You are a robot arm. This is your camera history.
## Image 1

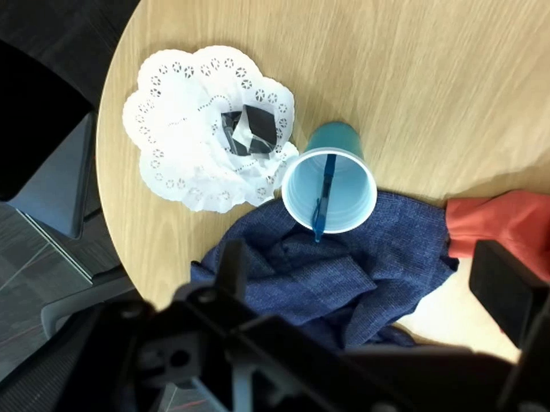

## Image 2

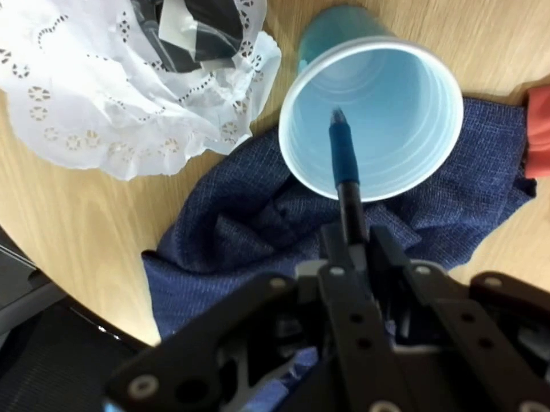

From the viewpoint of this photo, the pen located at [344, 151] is 191 millimetres away.
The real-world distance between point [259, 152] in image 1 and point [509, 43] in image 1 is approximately 294 millimetres.
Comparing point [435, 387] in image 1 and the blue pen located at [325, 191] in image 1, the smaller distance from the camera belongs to point [435, 387] in image 1.
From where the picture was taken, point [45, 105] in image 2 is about 308 millimetres away.
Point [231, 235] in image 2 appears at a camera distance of 369 millimetres.
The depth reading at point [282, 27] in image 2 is 307 millimetres.
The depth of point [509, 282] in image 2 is 119 millimetres.
